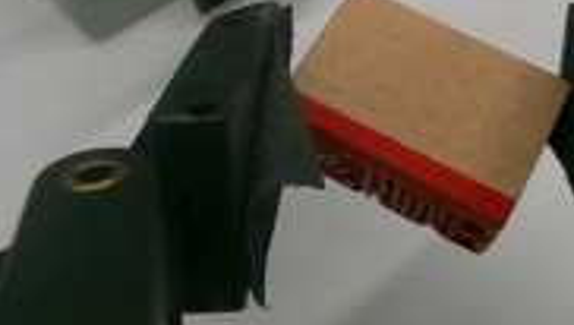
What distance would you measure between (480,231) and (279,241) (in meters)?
0.06

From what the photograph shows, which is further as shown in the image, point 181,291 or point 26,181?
point 26,181

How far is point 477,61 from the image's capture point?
0.10 meters

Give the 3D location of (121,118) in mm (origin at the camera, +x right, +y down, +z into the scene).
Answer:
(-37, -11, 164)

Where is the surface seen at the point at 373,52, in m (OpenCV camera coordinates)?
(0.013, -0.017, 0.101)

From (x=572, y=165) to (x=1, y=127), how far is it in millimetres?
124

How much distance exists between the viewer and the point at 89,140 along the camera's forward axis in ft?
0.53

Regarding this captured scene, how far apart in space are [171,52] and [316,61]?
8.0 cm

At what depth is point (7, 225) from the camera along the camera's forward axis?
6.03 inches

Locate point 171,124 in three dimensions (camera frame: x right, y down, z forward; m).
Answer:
(-0.012, -0.004, 0.077)

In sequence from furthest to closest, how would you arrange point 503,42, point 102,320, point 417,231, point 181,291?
1. point 503,42
2. point 417,231
3. point 181,291
4. point 102,320

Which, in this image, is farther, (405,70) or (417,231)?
(417,231)

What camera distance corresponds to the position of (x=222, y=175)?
0.08 m

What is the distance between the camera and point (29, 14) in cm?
17.8

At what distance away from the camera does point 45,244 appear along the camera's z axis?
0.223 ft

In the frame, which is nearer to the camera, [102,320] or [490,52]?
[102,320]

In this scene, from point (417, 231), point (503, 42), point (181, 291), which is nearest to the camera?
point (181, 291)

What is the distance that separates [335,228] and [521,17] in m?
0.08

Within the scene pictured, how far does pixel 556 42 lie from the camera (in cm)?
17.5

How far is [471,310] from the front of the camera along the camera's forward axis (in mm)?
143

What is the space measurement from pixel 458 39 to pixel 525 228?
0.07m

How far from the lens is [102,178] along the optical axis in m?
0.08
